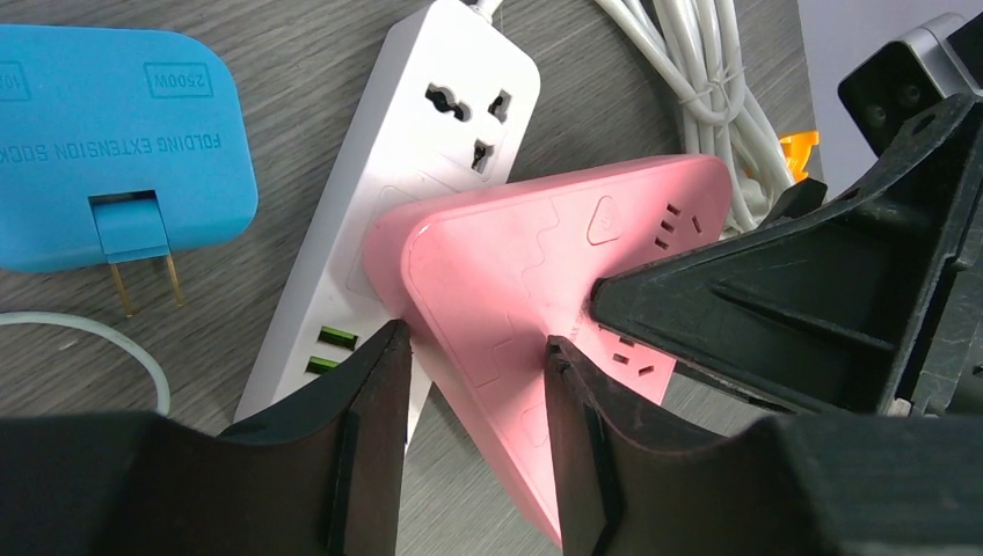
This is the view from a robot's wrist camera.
If someone blew on the blue plug adapter from the side facing the middle of the photo, which way would it drift in the image, left or right?
Left.
Would pulling the white power strip toward the blue plug adapter mean dragging it to the right in the image?
No.
When a scanner sweeps this picture from top to bottom, does it reach the white power strip later than the blue plug adapter?
No.
Taking the top-left corner as the origin, which would have the minimum y pixel coordinate, the pink triangular socket block located at (489, 257) or the white power strip?
The white power strip.
